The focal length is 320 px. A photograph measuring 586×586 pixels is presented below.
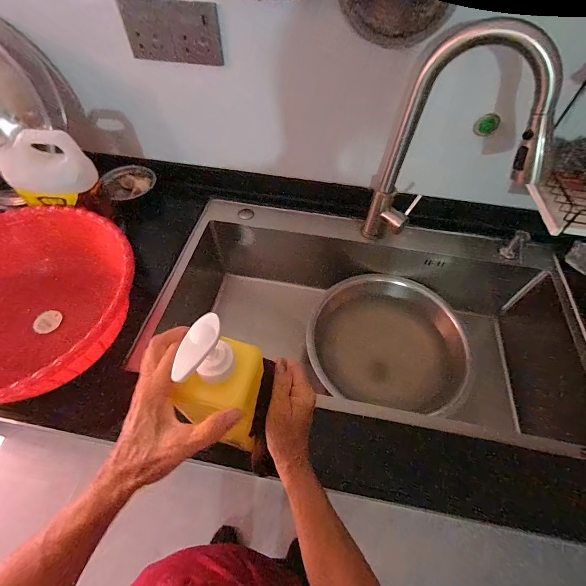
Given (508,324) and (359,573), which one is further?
(508,324)

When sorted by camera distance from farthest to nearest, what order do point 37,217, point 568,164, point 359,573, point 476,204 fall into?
point 476,204 → point 37,217 → point 568,164 → point 359,573

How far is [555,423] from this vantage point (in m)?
0.59

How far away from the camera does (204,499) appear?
1037mm

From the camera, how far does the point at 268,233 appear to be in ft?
2.61

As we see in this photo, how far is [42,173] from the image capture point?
0.57 m

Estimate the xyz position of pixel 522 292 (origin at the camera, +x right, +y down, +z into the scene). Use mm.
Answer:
(528, 0, 732)

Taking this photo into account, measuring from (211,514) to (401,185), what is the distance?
1148mm

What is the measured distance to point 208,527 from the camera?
1028 millimetres

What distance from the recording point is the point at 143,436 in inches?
10.01

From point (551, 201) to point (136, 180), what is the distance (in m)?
0.83

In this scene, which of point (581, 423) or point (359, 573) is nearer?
point (359, 573)

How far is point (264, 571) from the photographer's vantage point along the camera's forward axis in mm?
388

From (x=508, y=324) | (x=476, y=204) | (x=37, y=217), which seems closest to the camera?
(x=37, y=217)

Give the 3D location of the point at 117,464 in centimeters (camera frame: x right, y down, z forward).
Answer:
(-13.9, 13.5, 25.2)

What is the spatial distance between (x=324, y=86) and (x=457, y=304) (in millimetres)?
586

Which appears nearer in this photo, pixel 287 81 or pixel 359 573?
pixel 359 573

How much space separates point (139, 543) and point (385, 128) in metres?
1.22

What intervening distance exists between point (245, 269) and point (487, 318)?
0.63 meters

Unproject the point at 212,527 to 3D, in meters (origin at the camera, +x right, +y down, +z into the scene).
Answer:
(-0.264, 0.767, 1.042)

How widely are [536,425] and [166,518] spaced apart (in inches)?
39.39

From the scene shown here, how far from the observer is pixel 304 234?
79.7 centimetres

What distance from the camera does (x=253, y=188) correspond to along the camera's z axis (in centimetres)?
75.2
